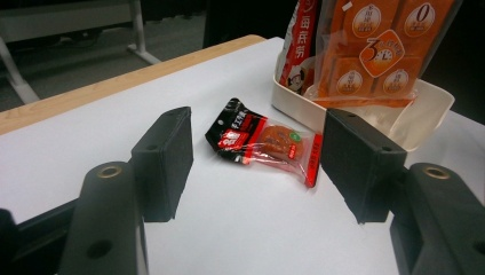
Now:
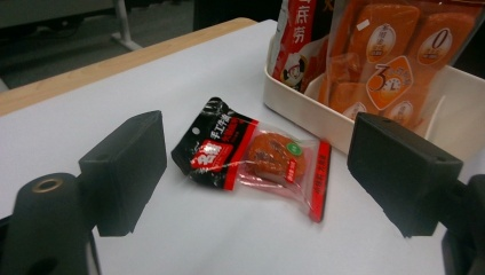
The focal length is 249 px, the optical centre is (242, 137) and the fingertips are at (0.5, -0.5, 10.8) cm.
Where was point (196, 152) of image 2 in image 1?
[221, 137]
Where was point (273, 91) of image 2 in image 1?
[280, 94]
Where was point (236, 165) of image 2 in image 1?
[251, 146]
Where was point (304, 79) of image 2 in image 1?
[304, 86]
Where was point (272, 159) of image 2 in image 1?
[278, 143]
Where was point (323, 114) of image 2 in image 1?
[318, 112]
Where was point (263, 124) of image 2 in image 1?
[271, 119]
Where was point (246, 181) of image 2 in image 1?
[259, 158]
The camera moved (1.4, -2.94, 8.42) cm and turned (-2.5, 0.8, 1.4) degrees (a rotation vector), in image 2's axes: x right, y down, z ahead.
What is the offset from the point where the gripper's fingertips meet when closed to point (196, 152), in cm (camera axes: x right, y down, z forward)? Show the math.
In image 1: (221, 137)
Lens distortion: small
Corrected for the turn = (221, 137) rotated by (2.5, -0.8, -1.4) degrees = (217, 127)
Parallax in y = 127 - 152 = -25 px
Pixels from centre = 127 - 137 = -10 px
Depth = (focal length * move down - pixels from centre * move ahead) / parallax = (249 * (-2.94) - (-10) * 8.42) / (-25) = (-732.06 - (-84.2)) / (-25) = -647.86 / (-25) = 25.9 cm
Right of the camera = (x - centre x) * depth / focal length = (196 - 242) * 25.9 / 249 = -4.8 cm
Down from the camera = (y - centre y) * depth / focal length = (152 - 137) * 25.9 / 249 = 1.6 cm
Offset = (right, down, depth) - fingertips = (-4.8, 1.6, 25.9) - (0.5, -0.5, 10.8) = (-5.3, 2.1, 15.1) cm
If I closed now, would that point be between the fingertips? no
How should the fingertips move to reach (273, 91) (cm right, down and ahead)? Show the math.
In image 1: (280, 94)
Lens distortion: small
Corrected for the turn = (280, 94) rotated by (2.5, -0.8, -1.4) degrees = (276, 82)
Parallax in y = 82 - 91 = -9 px, too small to triangulate
Estimated depth: about 30.7 cm
Right of the camera: about 3.9 cm
Down from the camera: about -5.8 cm
Offset = (right, down, depth) - fingertips = (3.9, -5.8, 30.7) - (0.5, -0.5, 10.8) = (3.4, -5.3, 19.9) cm
If I closed now, would that point be between the fingertips? no
